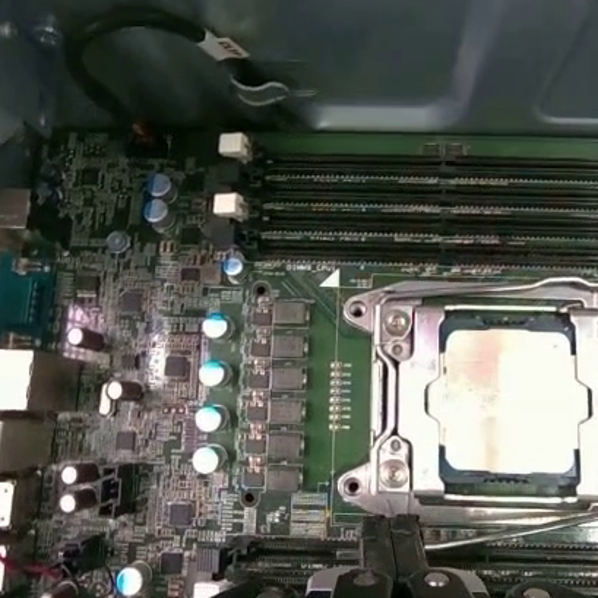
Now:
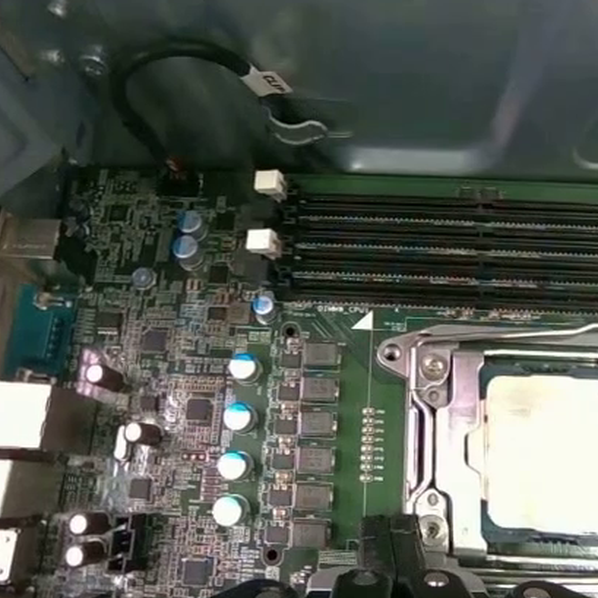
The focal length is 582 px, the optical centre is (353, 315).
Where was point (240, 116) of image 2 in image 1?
[201, 79]
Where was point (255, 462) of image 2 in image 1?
[230, 414]
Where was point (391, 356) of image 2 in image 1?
[357, 312]
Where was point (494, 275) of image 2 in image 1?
[457, 231]
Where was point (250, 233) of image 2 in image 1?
[217, 197]
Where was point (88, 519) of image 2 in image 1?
[78, 470]
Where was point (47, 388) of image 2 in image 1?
[30, 353]
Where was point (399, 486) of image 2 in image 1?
[365, 433]
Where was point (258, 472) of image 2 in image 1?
[233, 424]
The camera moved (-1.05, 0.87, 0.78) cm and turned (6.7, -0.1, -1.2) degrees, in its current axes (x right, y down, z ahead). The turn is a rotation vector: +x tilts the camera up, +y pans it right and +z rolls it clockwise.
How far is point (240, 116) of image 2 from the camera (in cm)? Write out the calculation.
Match in image 1: (201, 79)
Lens distortion: small
With the camera's turn undone = (201, 79) rotated by (-6.7, 0.1, 1.2) degrees = (212, 152)
Disparity in y = 152 - 116 = 36 px
Pixels from centre = 152 - 315 = -163 px
Depth = (focal length * move down - pixels from centre * move ahead) / disparity = (582 * 0.87 - (-163) * 0.78) / 36 = (506.34 - (-127.14)) / 36 = 633.48 / 36 = 17.6 cm
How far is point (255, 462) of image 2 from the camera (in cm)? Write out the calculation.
Match in image 1: (230, 414)
Lens distortion: small
With the camera's turn undone = (230, 414) rotated by (-6.7, 0.1, 1.2) degrees = (225, 483)
Disparity in x = 225 - 255 = -30 px
Pixels from centre = 225 - 353 = -128 px
Depth = (focal length * move right - pixels from centre * move ahead) / disparity = (582 * (-1.05) - (-128) * 0.78) / (-30) = (-611.1 - (-99.84)) / (-30) = -511.26 / (-30) = 17.0 cm
